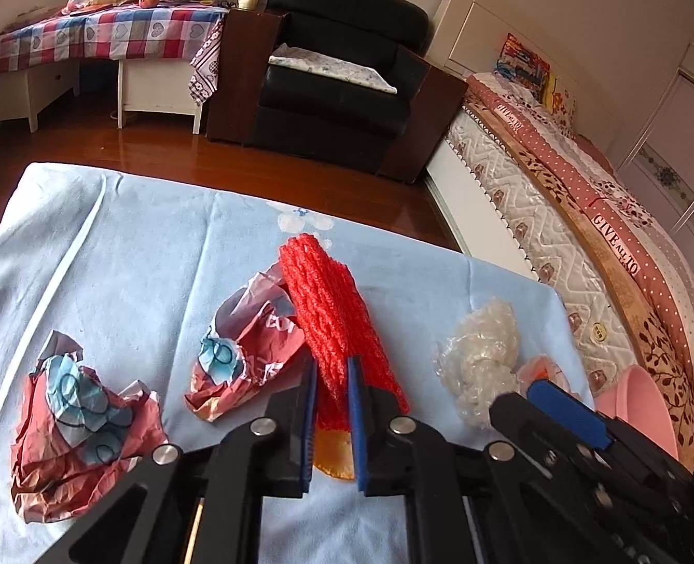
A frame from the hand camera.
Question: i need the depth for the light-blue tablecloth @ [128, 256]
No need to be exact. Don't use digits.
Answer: Sixteen centimetres.

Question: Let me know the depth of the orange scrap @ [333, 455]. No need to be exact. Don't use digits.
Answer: Fourteen centimetres.

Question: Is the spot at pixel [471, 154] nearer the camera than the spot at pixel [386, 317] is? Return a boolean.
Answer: False

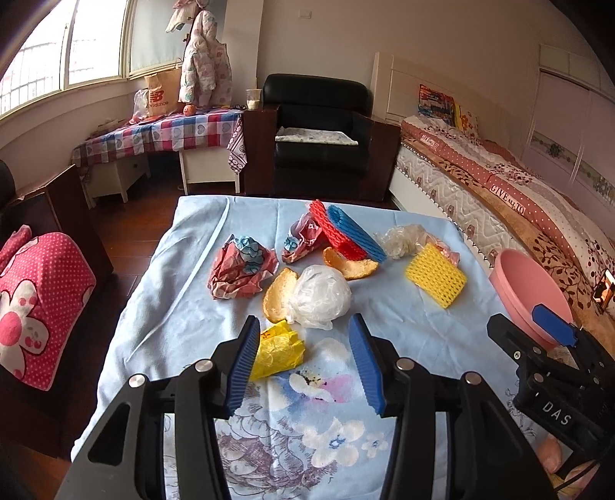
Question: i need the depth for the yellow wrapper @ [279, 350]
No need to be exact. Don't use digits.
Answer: Nineteen centimetres.

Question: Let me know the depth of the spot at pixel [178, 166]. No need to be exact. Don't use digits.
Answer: One hundred sixty-seven centimetres.

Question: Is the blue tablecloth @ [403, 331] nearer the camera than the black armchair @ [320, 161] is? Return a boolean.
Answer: True

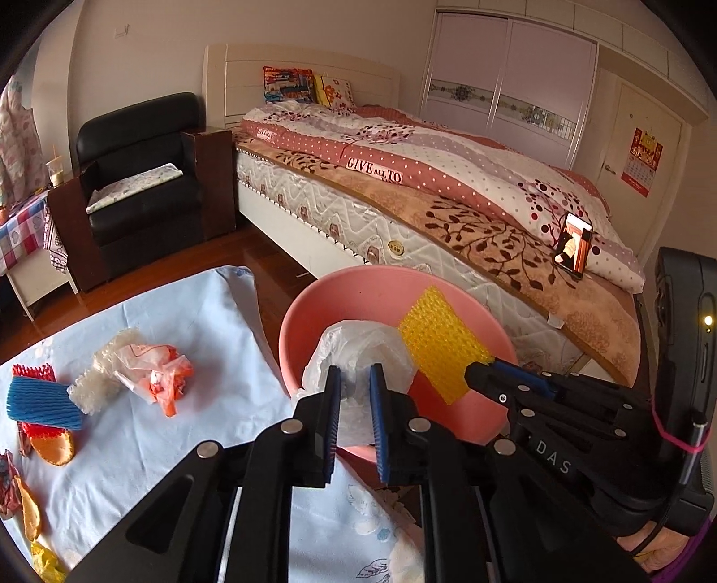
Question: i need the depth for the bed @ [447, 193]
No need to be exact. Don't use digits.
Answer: Fifty-six centimetres.

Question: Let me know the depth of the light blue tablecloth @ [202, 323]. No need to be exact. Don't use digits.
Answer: Twenty-six centimetres.

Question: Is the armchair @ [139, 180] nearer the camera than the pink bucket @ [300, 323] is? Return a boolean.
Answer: False

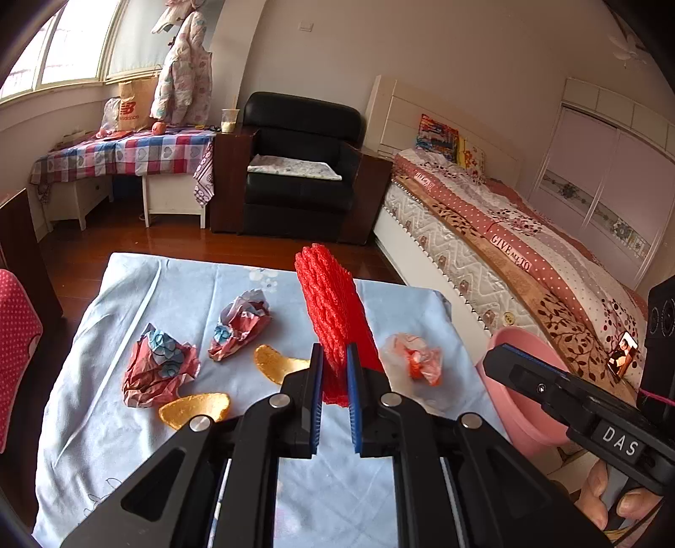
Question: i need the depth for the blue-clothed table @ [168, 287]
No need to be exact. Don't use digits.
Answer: Twenty-nine centimetres.

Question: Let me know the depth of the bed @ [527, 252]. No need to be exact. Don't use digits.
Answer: Sixty-five centimetres.

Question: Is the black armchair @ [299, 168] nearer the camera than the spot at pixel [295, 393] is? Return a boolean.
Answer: False

